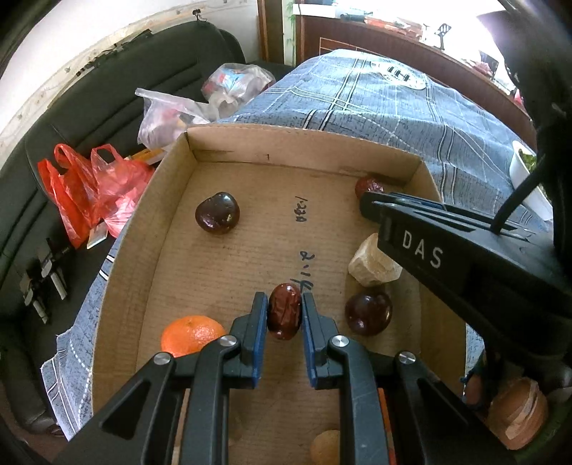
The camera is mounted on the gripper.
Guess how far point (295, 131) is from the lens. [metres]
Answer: 0.154 metres.
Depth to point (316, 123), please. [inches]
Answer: 7.5 inches.
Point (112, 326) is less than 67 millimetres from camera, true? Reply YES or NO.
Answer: NO.
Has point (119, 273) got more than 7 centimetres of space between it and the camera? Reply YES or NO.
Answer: YES.
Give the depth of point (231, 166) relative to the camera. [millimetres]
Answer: 178 millimetres.
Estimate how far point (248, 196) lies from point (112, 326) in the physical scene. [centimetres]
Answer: 13.3 centimetres.
